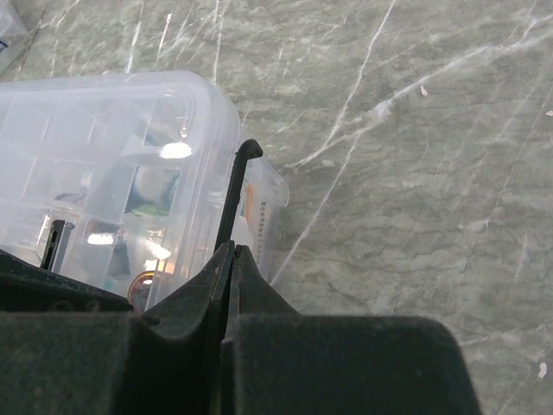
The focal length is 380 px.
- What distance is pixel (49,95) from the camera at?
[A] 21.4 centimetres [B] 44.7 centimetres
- A
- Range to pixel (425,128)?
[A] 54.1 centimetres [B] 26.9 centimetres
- B
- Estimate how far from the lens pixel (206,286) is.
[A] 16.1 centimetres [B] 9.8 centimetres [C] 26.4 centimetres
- B
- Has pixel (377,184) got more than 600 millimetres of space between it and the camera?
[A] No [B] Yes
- A
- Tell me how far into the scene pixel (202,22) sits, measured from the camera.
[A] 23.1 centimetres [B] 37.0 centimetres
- B
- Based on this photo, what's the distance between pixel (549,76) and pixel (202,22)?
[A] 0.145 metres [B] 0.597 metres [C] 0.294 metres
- C
